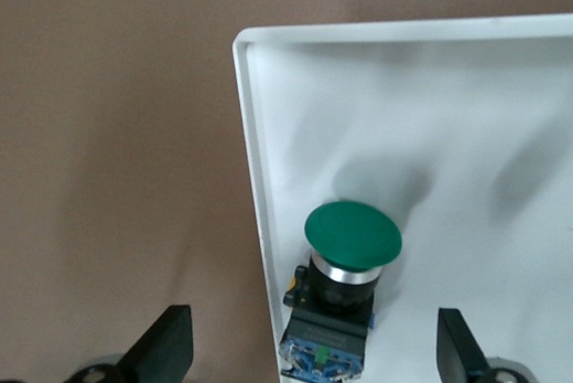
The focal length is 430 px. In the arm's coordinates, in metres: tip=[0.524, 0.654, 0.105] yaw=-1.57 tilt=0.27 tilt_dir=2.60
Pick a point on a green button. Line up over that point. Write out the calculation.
Green button: at (342, 282)
Going straight down, the gripper lands at: (327, 286)
Gap right in the image ≈ 0.006 m
Gap up in the image ≈ 0.003 m
Image right, in the arm's axes = (cos(yaw), sin(yaw)) = (cos(-1.57), sin(-1.57)) = (0.001, -1.000)
Image up, in the arm's axes = (-sin(yaw), cos(yaw)) = (1.000, 0.001)
Move = gap right × image right + gap up × image up = 0.006 × (0.001, -1.000) + 0.003 × (1.000, 0.001) = (0.003, -0.006) m
Target = tip + move = (0.524, 0.654) + (0.003, -0.006) = (0.527, 0.648) m
Distance to move = √(0.003² + (-0.006)²) = 0.007 m
Already lined up (within 0.02 m)? 0.007 < 0.02, so yes
